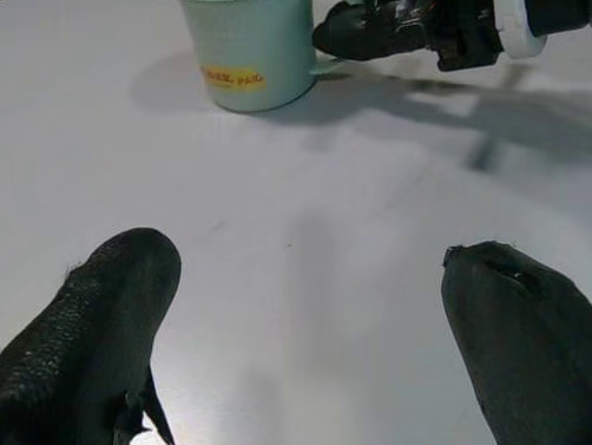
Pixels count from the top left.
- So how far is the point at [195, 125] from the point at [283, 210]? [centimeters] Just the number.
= 10.3
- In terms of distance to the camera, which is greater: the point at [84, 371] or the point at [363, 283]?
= point at [363, 283]
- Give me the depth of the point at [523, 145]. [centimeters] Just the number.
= 26.7
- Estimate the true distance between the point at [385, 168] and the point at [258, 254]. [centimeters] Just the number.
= 8.7
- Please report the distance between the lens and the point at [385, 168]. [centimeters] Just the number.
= 27.0
